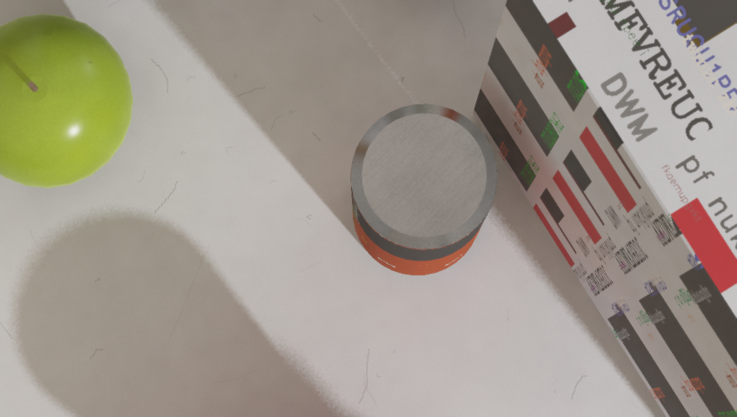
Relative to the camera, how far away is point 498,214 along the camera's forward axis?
1024mm

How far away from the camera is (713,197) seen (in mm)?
732

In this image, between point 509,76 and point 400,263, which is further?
point 400,263

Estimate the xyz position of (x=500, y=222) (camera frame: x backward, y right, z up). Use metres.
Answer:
(-1.024, 0.054, -0.006)

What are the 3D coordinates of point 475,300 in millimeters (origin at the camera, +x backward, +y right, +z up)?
(-1020, 44, -38)

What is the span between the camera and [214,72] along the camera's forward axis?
40.55 inches

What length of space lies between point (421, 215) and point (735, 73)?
0.183 meters

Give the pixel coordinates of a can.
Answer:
(421,188)

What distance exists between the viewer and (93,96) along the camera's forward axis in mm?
970

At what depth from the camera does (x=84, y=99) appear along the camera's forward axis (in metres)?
0.968

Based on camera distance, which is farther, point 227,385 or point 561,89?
point 227,385

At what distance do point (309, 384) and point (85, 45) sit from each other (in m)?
0.167

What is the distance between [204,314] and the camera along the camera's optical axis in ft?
3.345

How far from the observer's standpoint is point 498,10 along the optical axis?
40.65 inches

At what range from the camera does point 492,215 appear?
3.359ft

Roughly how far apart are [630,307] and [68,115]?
0.231 metres

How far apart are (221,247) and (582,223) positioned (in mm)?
179

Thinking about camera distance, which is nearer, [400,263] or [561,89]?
[561,89]
